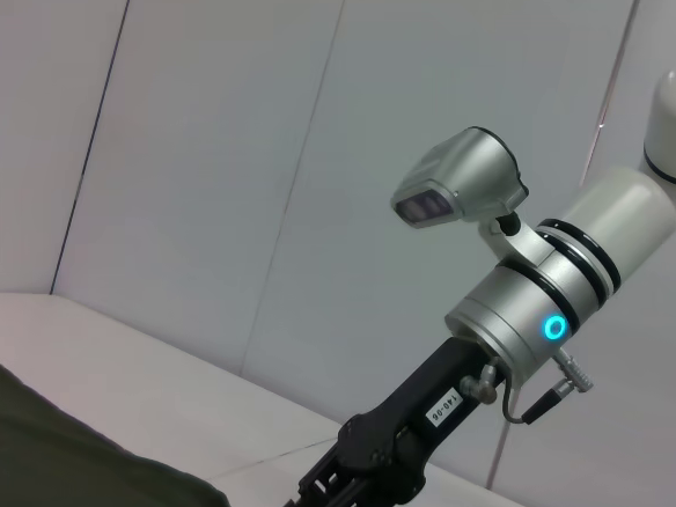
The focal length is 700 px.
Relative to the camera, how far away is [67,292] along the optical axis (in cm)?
111.1

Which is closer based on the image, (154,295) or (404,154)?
(404,154)

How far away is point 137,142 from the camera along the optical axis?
106.1 centimetres

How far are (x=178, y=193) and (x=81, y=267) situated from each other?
0.213 meters

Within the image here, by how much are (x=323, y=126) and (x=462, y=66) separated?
19.4 centimetres

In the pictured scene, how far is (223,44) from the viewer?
3.277 ft

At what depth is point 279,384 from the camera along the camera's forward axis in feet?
3.091

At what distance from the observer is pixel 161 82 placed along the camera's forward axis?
104.3cm

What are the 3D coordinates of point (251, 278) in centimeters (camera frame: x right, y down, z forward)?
(-11.8, 3.4, 96.7)

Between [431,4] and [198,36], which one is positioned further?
[198,36]

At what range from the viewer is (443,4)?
2.831 ft

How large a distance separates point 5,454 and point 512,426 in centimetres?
52.1

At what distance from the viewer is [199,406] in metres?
0.803

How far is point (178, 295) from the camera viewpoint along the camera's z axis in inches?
40.18

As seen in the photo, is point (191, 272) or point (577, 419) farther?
point (191, 272)

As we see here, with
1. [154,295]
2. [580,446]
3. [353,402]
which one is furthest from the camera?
[154,295]

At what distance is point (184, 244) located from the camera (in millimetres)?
1019

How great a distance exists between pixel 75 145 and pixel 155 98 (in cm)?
13.6

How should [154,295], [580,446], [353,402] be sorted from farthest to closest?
[154,295], [353,402], [580,446]

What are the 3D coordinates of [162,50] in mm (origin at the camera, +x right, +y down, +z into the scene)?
(-258, -300, 1045)

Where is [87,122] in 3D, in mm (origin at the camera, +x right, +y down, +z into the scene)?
(-372, -195, 1054)

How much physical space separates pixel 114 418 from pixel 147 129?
500 millimetres

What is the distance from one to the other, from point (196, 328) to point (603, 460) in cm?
55.5
